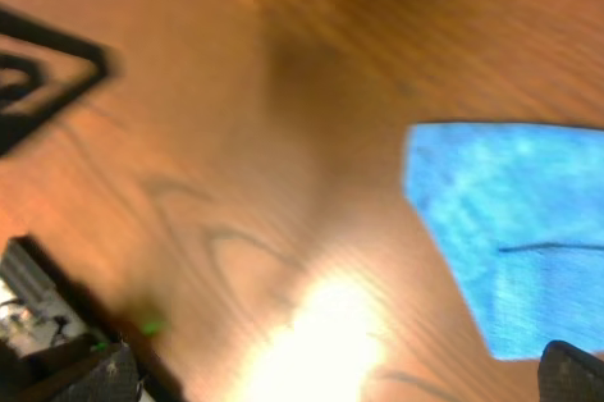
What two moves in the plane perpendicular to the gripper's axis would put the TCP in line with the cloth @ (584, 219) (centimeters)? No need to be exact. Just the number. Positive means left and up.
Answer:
-18, -5
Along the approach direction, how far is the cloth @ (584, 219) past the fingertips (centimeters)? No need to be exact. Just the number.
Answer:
20
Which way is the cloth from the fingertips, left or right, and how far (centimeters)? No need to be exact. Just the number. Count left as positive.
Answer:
-18
